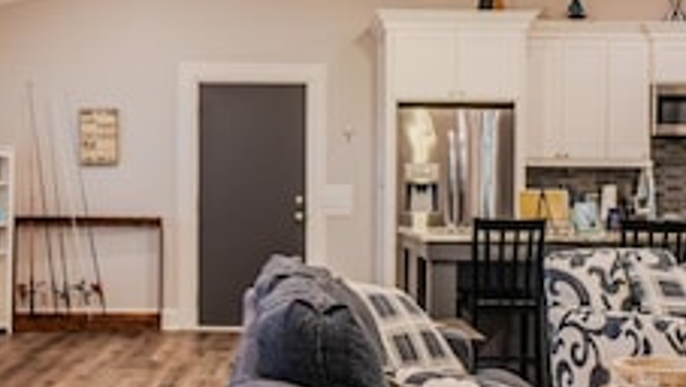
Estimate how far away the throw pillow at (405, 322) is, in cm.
339.1
